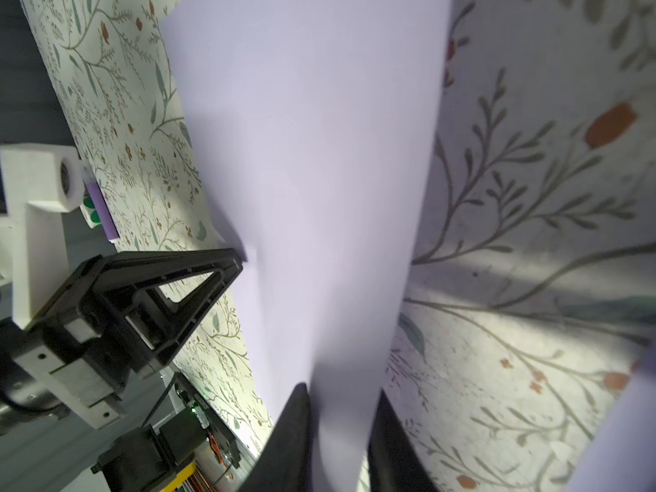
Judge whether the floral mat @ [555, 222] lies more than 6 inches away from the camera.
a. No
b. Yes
a.
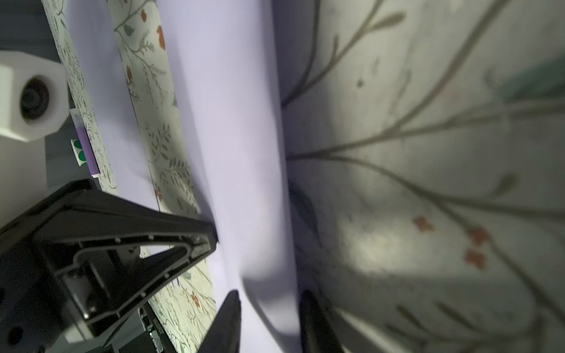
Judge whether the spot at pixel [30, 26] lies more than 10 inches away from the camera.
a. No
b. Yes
b.
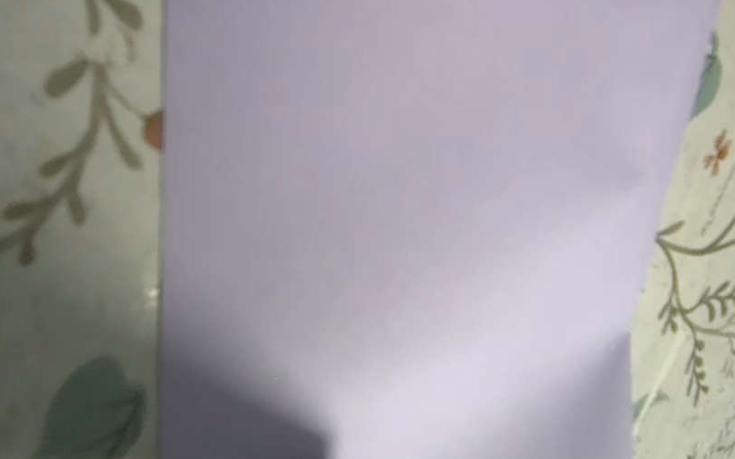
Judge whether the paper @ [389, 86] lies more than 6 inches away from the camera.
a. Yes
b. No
b.
